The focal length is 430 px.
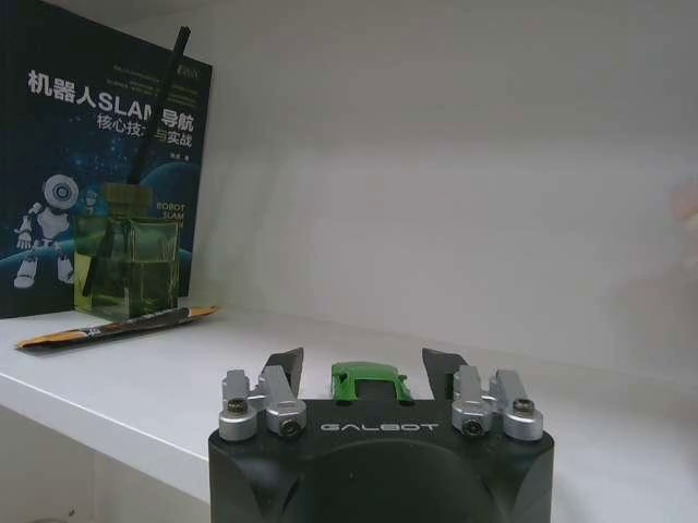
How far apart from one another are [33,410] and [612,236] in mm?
370

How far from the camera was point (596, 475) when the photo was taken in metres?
0.165

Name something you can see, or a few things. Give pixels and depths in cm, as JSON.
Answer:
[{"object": "diffuser bottle", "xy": [125, 267], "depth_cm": 34.7}, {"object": "dark book", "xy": [65, 163], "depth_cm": 37.0}]

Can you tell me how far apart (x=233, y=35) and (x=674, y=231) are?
1.425 ft

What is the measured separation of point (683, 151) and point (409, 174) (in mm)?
188

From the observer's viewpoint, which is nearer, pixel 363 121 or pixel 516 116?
pixel 516 116

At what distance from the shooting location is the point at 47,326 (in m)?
0.333

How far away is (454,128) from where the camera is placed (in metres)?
0.345

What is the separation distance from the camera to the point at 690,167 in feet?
0.900

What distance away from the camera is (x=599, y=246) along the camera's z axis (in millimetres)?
300

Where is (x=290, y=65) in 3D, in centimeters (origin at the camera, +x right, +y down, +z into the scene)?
(-5.2, -19.4, 41.5)

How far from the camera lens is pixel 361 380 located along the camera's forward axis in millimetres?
203

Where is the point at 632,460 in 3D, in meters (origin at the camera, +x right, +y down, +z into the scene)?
(0.121, 0.083, 0.177)

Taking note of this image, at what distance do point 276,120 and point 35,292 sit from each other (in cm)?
26.7

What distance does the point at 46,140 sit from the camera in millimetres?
356

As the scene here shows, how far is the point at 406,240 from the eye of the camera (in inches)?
14.52

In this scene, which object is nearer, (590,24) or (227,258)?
(590,24)

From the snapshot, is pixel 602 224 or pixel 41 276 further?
pixel 41 276
